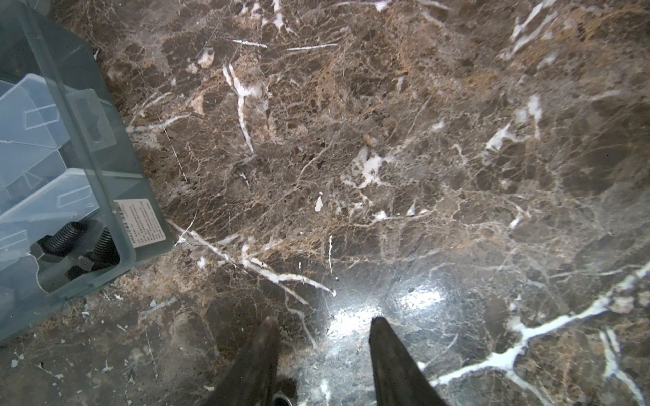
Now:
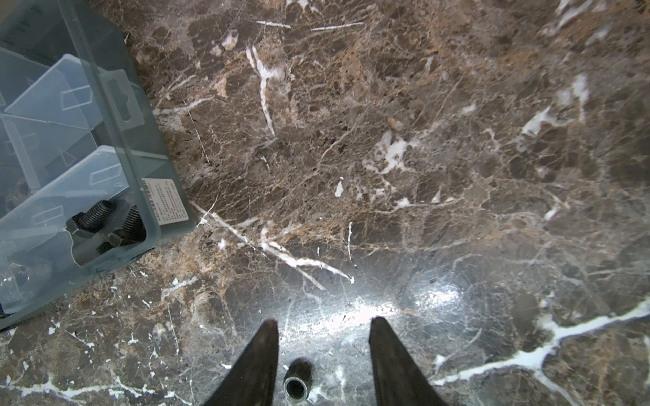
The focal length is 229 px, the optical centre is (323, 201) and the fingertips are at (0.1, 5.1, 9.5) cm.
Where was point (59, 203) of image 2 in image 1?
[22, 228]
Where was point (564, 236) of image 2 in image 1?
[527, 243]
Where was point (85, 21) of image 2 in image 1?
[50, 39]
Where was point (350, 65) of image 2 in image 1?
[326, 84]
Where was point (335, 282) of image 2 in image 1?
[317, 295]
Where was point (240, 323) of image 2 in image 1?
[222, 342]
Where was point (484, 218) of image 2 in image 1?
[455, 228]
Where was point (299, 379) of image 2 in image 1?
[284, 396]
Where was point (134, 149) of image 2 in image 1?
[106, 170]
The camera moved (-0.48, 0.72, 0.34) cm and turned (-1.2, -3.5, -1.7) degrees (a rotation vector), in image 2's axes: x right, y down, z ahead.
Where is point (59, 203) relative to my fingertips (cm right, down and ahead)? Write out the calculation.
Match in image 1: (22, 228)
Lens distortion: small, but non-square pixels can throw off triangulation
Depth: about 18.7 cm
Right of the camera: about -21.8 cm
Down from the camera: about 0.2 cm
From the fingertips = (right, down, depth) - fingertips = (-21.8, 0.2, 18.7) - (0.1, 5.1, 9.5) = (-21.9, -4.9, 9.2) cm
Between the fingers? no
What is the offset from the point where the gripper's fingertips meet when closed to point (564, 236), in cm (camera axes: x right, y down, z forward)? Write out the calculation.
Match in image 1: (527, 243)
Lens distortion: small
Corrected for the turn = (527, 243) rotated by (1.2, 3.5, 1.7) degrees = (551, 247)
Shift in x = 551 - 564 = -13 px
Pixels from centre = 551 - 323 = 228 px
Depth = (focal length * move right - pixels from centre * move ahead) / shift = (229 * (-0.48) - 228 * 0.34) / (-13) = (-109.92 - 77.52) / (-13) = -187.44 / (-13) = 14.4 cm
Right of the camera = (x - centre x) * depth / focal length = (564 - 323) * 14.4 / 229 = 15.2 cm
Down from the camera = (y - centre y) * depth / focal length = (236 - 201) * 14.4 / 229 = 2.2 cm
From the fingertips = (right, down, depth) - fingertips = (15.2, 2.2, 14.4) - (0.1, 5.1, 9.5) = (15.1, -2.9, 4.9) cm
Between the fingers? no
